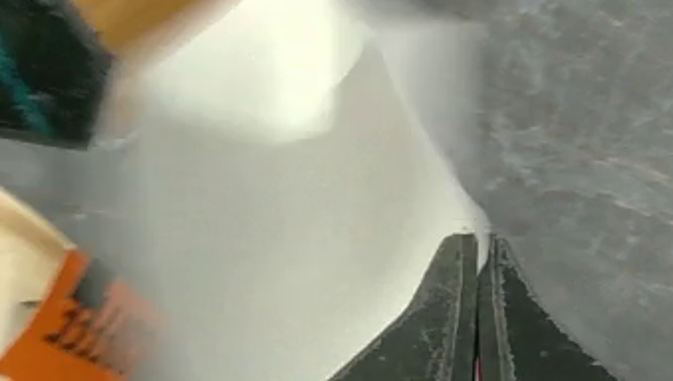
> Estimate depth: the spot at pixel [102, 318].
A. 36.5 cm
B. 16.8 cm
A.
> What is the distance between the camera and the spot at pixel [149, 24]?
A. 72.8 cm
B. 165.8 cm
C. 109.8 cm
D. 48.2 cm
D.
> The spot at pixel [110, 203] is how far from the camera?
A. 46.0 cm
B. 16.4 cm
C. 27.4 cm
A.
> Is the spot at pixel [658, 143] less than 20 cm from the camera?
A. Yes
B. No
B.
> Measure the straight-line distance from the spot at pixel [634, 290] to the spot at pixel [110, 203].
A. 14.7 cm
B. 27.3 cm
B.
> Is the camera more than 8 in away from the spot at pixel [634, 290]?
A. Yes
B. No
A.
